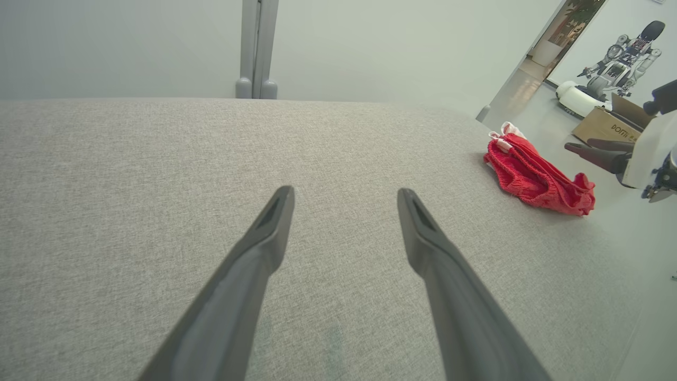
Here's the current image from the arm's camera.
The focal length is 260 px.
* **pixel <140, 164> camera depth:** 0.220 meters
* **the garment at pixel <531, 177> camera depth:** 0.361 meters
* **pixel <137, 255> camera depth:** 0.167 meters
* **pixel <113, 107> camera depth:** 0.273 meters
* **pixel <492, 241> camera depth:** 0.286 meters
* **pixel <154, 96> camera depth:** 0.602 meters
* **depth of pixel <569, 129>:** 2.232 meters
* **depth at pixel <78, 129>:** 0.231 meters
